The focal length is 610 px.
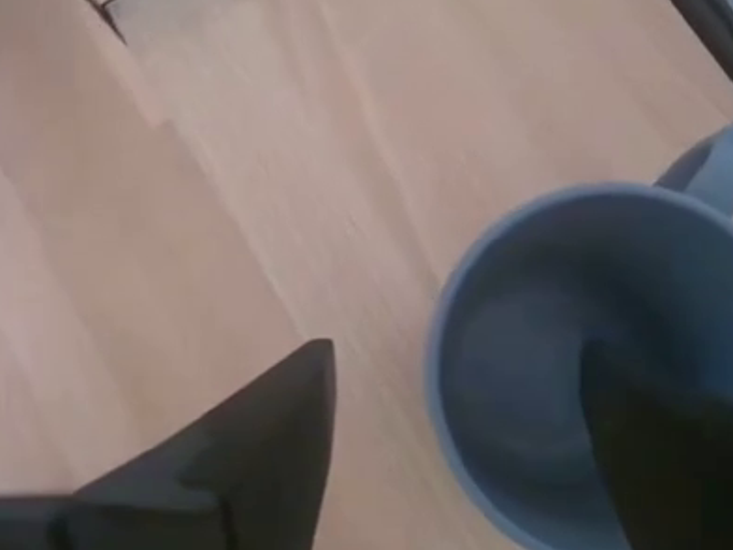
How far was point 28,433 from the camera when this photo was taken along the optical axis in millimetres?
366

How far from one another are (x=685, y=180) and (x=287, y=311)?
136mm

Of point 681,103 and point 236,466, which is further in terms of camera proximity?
point 681,103

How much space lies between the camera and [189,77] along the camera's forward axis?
23.8 cm

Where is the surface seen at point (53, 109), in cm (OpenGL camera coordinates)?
(-20.1, 10.7, -40.2)

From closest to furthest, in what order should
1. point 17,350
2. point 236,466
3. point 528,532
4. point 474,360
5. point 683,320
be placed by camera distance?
1. point 236,466
2. point 528,532
3. point 683,320
4. point 474,360
5. point 17,350

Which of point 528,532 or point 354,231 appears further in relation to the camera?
point 354,231

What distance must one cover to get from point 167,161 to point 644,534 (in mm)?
365

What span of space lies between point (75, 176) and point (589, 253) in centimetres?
33.4

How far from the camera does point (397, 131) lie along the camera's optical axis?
0.228m

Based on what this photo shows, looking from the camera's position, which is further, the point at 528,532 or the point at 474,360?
the point at 474,360

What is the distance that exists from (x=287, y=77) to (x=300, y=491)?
18.3 cm

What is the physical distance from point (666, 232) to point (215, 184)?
0.521 ft

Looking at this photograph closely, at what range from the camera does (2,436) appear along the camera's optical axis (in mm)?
367

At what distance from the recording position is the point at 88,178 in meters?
0.392

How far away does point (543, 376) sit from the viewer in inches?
8.09

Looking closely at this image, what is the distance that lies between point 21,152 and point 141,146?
0.077 m

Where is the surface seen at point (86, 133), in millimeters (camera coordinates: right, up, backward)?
(-178, 90, -397)

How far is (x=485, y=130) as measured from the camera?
226 mm

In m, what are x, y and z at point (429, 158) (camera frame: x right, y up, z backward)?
(0.024, 0.043, -0.226)

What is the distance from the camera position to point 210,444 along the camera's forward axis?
68 millimetres

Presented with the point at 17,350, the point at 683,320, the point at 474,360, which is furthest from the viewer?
the point at 17,350

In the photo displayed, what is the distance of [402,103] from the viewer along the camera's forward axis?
0.230 metres
